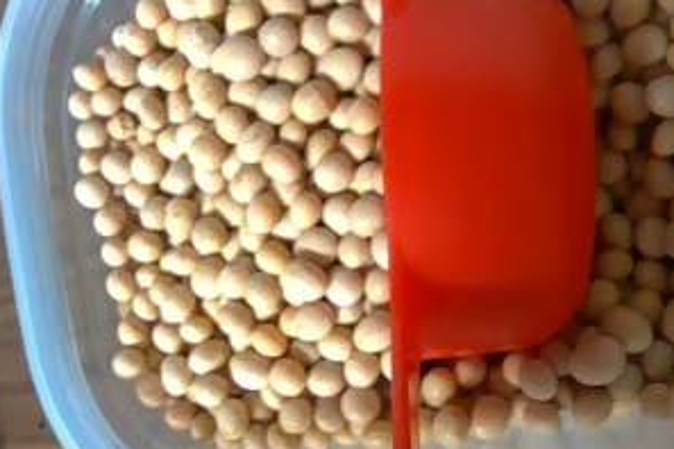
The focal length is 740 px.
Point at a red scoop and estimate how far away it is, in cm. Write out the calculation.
Pixel: (486, 85)
Edge pixels: (391, 249), (593, 242)
Size in the image = √((593 − 391)² + (249 − 242)²) = 202 px
Physical size ≈ 2.9 cm
Distance = focal length × physical size / size in the image = 740 × 2.9 / 202 = 10.6 cm
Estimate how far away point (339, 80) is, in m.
0.128
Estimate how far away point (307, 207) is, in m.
0.129
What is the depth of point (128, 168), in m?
0.146
